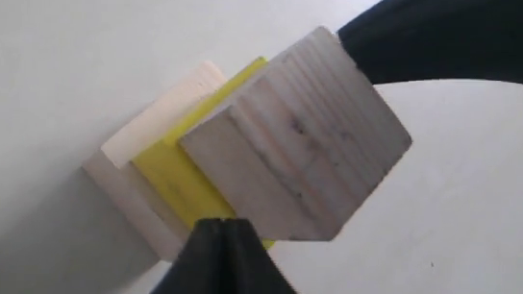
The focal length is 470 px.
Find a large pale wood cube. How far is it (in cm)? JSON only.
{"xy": [302, 144], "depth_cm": 14.2}
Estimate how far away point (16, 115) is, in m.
0.29
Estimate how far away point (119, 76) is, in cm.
31.7
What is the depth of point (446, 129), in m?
0.43
